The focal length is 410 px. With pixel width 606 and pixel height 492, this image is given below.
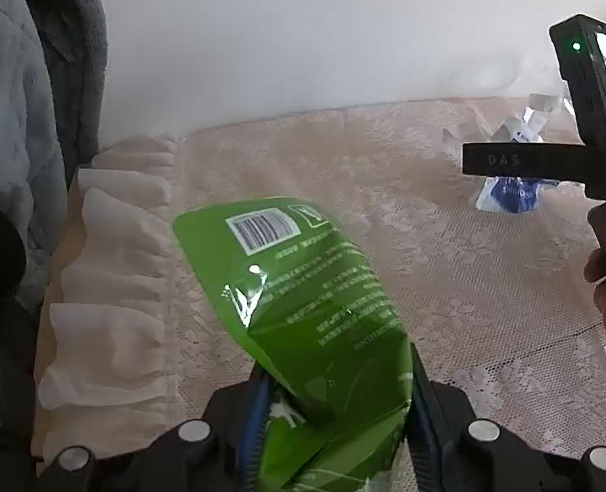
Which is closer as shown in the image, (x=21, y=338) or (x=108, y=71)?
(x=21, y=338)

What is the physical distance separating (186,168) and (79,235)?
0.365 feet

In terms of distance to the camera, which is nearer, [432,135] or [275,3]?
[275,3]

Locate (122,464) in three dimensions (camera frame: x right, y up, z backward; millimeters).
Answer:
(-39, -45, -71)

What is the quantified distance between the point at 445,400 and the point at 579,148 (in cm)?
15.1

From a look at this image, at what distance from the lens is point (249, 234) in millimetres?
107

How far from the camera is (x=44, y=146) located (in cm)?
22.3

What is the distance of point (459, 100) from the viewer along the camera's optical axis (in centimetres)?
41.2

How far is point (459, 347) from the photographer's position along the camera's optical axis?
232 millimetres

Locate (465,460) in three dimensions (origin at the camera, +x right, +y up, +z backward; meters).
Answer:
(0.032, -0.043, -0.068)

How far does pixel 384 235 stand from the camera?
11.45 inches

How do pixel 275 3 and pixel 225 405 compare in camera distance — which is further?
pixel 275 3

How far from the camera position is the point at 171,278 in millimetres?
270

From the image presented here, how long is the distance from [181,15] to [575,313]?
1.292ft

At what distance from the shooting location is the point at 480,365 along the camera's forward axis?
223 millimetres

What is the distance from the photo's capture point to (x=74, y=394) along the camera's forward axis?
0.683 ft

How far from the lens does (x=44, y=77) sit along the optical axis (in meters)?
0.190

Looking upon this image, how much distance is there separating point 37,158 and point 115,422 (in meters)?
0.173

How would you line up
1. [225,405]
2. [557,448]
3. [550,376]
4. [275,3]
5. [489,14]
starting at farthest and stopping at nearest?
[489,14], [275,3], [550,376], [557,448], [225,405]

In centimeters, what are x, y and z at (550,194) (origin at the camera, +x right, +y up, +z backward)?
(22.0, 4.8, -31.3)

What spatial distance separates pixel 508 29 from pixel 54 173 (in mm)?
451

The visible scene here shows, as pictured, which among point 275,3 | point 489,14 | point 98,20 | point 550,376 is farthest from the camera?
point 489,14

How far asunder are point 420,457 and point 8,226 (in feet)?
0.741
